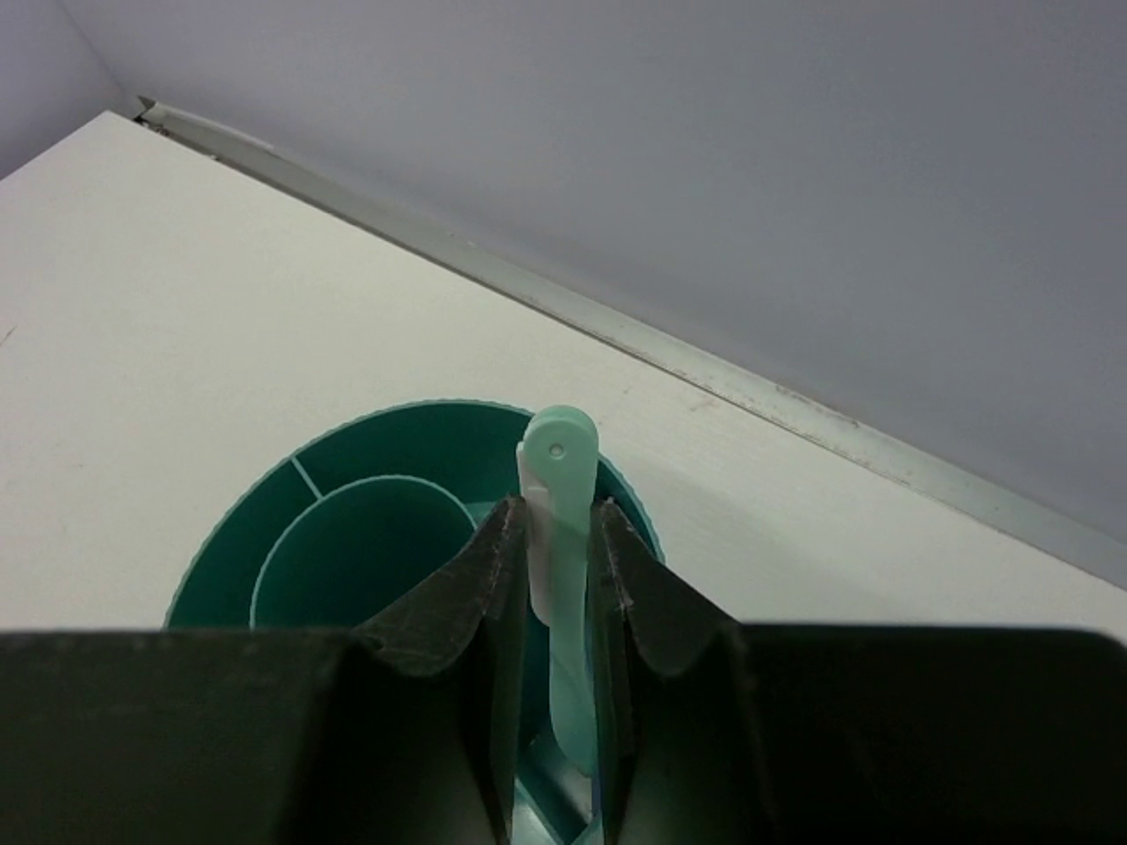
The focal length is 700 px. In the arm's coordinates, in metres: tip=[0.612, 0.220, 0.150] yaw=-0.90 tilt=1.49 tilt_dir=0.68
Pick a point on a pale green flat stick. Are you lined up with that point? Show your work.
Pale green flat stick: pixel (560, 529)
Going straight down, the gripper lands at: (557, 516)
Error right in the picture ≈ 0.000 m
Error up in the picture ≈ -0.001 m
Picture right, in the arm's axes = (cos(yaw), sin(yaw)) = (cos(-0.90), sin(-0.90)) = (0.622, -0.783)
Picture up, in the arm's axes = (-sin(yaw), cos(yaw)) = (0.783, 0.622)
Move = error right * picture right + error up * picture up = 0.000 * (0.622, -0.783) + (-0.001) * (0.783, 0.622) = (-0.001, -0.001) m
Goal = tip + move = (0.612, 0.220) + (-0.001, -0.001) = (0.611, 0.219) m
Length of the move = sqrt((-0.001)^2 + (-0.001)^2) = 0.001 m
Lined up (within 0.02 m)? 0.001 < 0.02, so yes
